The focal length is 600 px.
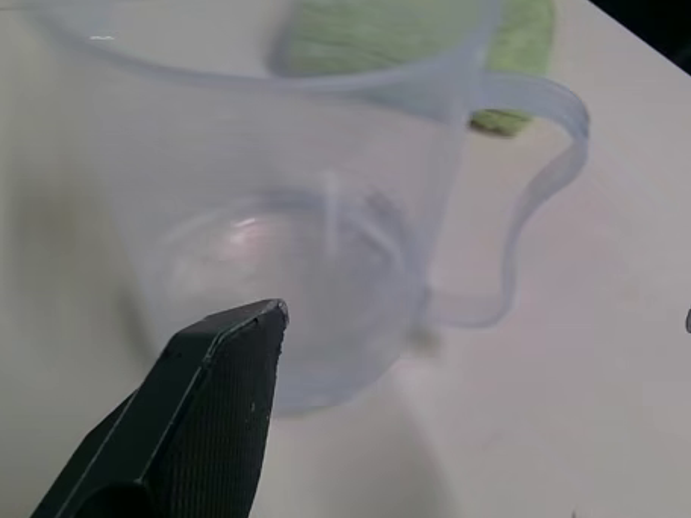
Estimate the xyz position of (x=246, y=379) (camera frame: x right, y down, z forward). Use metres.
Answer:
(-0.014, 0.017, 0.083)

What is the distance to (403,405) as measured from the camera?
6.99 inches

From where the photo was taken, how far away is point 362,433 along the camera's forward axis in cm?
17.0

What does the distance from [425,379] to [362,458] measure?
34mm

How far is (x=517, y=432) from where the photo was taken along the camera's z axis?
0.571ft

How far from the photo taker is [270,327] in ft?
0.316

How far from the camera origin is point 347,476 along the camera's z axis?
6.29 inches

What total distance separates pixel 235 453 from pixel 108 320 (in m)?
0.125

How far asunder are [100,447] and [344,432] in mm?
115

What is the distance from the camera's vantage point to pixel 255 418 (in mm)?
86

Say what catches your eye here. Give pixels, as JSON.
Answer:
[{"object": "small clear cup", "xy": [265, 179]}]

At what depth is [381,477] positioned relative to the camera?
0.528 ft

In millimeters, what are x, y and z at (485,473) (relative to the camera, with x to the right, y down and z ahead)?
(40, 61, 165)

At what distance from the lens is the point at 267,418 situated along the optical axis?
0.298 ft
